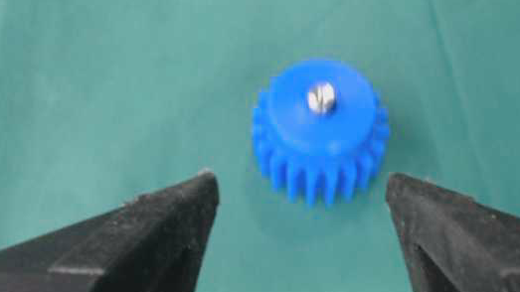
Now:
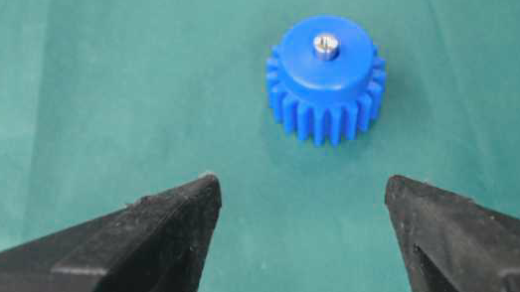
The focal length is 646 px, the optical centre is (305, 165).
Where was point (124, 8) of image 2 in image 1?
[88, 36]
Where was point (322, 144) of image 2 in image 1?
[315, 205]
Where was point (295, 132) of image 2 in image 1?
[284, 191]
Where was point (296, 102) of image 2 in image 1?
[286, 159]
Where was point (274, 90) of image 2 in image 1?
[261, 146]
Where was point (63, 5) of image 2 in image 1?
[17, 31]
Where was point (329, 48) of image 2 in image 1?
[325, 99]
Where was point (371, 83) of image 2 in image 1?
[372, 139]
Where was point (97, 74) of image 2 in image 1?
[56, 117]
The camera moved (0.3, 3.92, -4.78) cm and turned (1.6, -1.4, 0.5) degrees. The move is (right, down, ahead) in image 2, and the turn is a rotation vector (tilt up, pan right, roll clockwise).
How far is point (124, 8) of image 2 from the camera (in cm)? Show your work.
In image 1: (88, 36)
Lens distortion: small
Without the rotation = (88, 36) rotated by (-1.6, 1.4, -0.5) degrees = (105, 57)
Parallax in y = 57 − 8 = 49 px
Pixels from centre = 57 − 165 = -108 px
Depth = (focal length × move down − pixels from centre × move ahead) ÷ parallax = (646 × 3.92 − (-108) × (-4.78)) ÷ 49 = (2532.32 − 516.24) ÷ 49 = 2016.08 ÷ 49 = 41.1 cm
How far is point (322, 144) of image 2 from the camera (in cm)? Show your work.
In image 1: (315, 205)
Lens distortion: small
Without the rotation = (315, 205) rotated by (-1.6, 1.4, -0.5) degrees = (331, 223)
Parallax in y = 223 − 144 = 79 px
Pixels from centre = 223 − 165 = 58 px
Depth = (focal length × move down − pixels from centre × move ahead) ÷ parallax = (646 × 3.92 − 58 × (-4.78)) ÷ 79 = (2532.32 − (-277.24)) ÷ 79 = 2809.56 ÷ 79 = 35.6 cm
